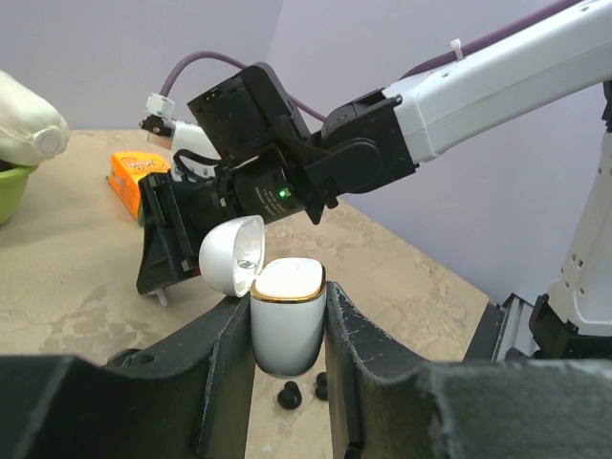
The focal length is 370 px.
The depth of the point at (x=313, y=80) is 83.9 cm.
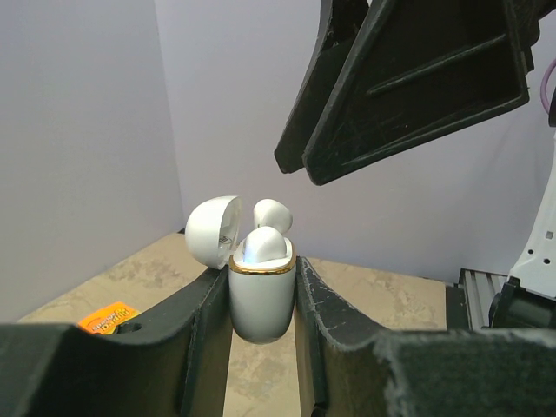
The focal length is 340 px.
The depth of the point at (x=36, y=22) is 57.5 cm.
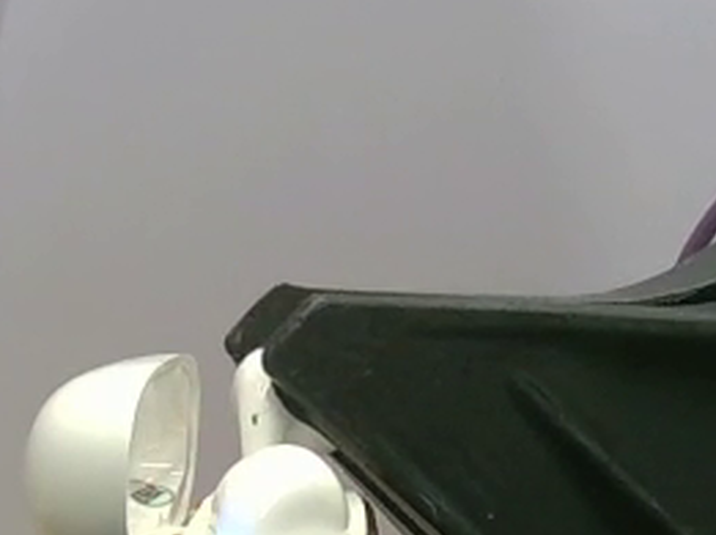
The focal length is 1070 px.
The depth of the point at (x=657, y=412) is 16.0 cm.
